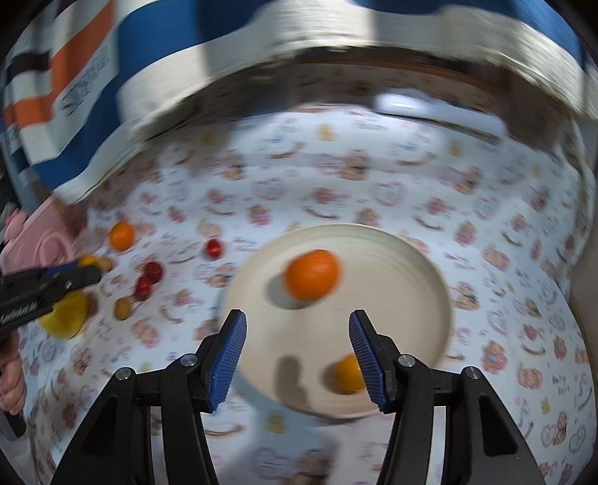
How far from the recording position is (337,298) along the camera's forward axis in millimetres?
206

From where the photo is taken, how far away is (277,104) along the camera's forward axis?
232 mm

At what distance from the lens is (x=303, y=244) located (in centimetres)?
25.3

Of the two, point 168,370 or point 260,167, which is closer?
point 168,370

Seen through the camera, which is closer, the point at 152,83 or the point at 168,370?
the point at 168,370

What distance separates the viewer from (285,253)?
9.70 inches

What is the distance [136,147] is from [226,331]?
249 millimetres

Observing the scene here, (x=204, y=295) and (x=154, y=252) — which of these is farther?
(x=154, y=252)

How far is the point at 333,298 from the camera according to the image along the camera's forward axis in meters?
0.205

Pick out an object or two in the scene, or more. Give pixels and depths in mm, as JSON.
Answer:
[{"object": "white remote", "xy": [433, 110], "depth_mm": 169}, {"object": "tangerine", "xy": [313, 275], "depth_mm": 182}, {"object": "small fruit", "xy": [348, 373], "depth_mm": 134}]

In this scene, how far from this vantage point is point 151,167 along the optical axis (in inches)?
10.58

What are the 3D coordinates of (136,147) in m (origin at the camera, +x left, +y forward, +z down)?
(0.189, 0.210, -0.114)

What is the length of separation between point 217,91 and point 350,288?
1.158 ft

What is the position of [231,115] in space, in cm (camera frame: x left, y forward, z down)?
(8.0, 24.5, -15.4)

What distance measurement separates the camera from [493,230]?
22.3 cm

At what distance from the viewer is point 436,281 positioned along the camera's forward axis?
188 mm

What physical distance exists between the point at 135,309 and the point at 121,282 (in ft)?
0.217

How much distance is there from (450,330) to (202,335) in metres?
0.213
